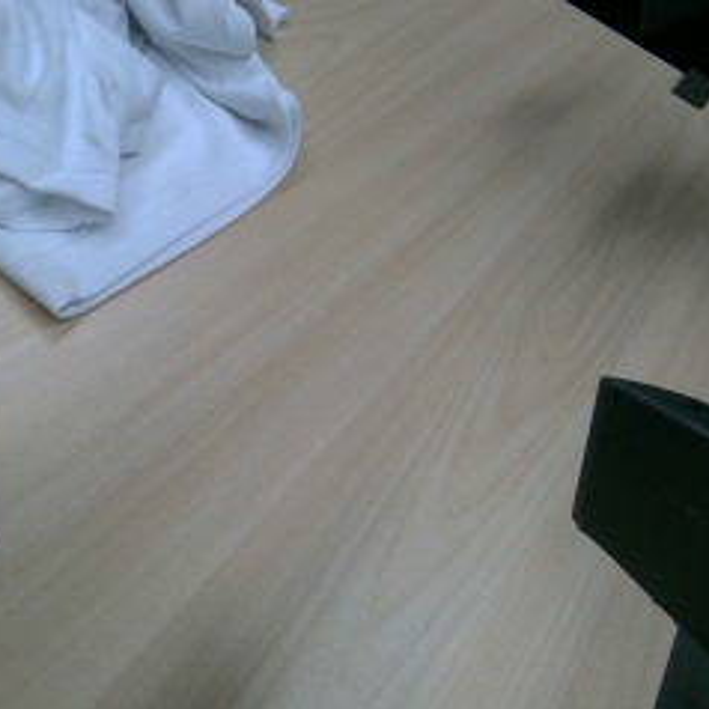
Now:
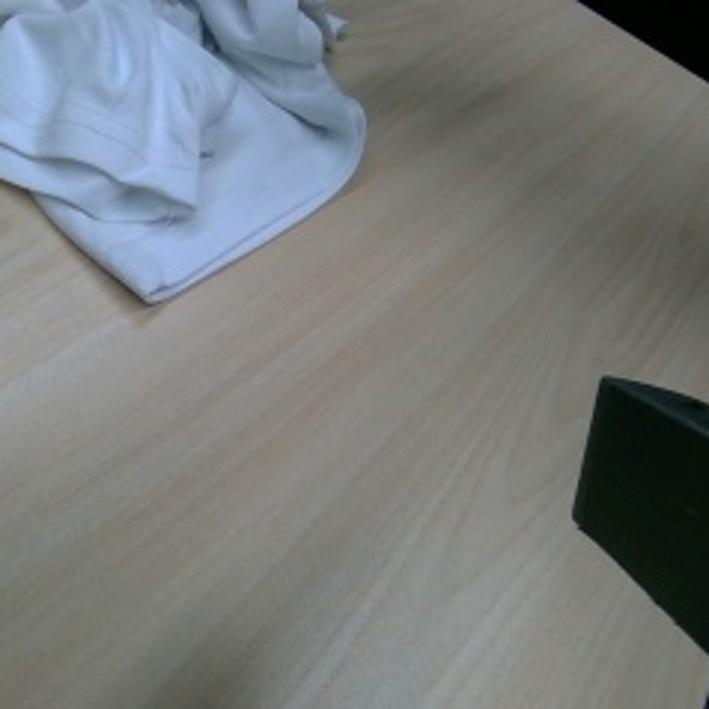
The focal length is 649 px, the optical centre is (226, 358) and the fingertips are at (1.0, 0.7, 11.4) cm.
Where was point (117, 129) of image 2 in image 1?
[28, 132]
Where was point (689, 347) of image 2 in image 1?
[642, 341]
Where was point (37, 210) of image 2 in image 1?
out of view
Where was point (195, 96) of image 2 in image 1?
[114, 94]
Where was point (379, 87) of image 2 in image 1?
[324, 76]
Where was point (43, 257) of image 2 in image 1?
out of view
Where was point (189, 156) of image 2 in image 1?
[107, 158]
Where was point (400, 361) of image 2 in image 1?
[335, 370]
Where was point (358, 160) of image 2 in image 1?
[294, 156]
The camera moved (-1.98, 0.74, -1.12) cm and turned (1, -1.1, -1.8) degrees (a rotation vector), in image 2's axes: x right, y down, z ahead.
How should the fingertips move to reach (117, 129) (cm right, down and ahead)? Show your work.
Same point in image 1: (28, 132)
Lens distortion: small
Corrected for the turn = (28, 132) rotated by (-1, 1.1, 1.8) degrees = (50, 140)
Shift in x = 50 - 117 = -67 px
Pixels from centre = 50 - 226 = -176 px
Depth = (focal length · move right - pixels from centre · move ahead) / shift = (649 · (-1.98) - (-176) · (-1.12)) / (-67) = (-1285.02 - 197.12) / (-67) = -1482.14 / (-67) = 22.1 cm
Right of the camera = (x - centre x) · depth / focal length = (117 - 226) · 22.1 / 649 = -3.7 cm
Down from the camera = (y - centre y) · depth / focal length = (129 - 358) · 22.1 / 649 = -7.8 cm
Offset = (right, down, depth) - fingertips = (-3.7, -7.8, 22.1) - (1.0, 0.7, 11.4) = (-4.7, -8.5, 10.7) cm
Is that point where the fingertips would close? no
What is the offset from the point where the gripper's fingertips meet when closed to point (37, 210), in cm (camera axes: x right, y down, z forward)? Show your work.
Same point in image 1: out of view, so can't triangulate
Depth by eye ≈ 21.2 cm
Right of the camera = (x - centre x) · depth / focal length = (37 - 226) · 21.2 / 649 = -6.2 cm
Down from the camera = (y - centre y) · depth / focal length = (210 - 358) · 21.2 / 649 = -4.8 cm
Offset = (right, down, depth) - fingertips = (-6.2, -4.8, 21.2) - (1.0, 0.7, 11.4) = (-7.2, -5.5, 9.8) cm
Is that point where the fingertips would close? no
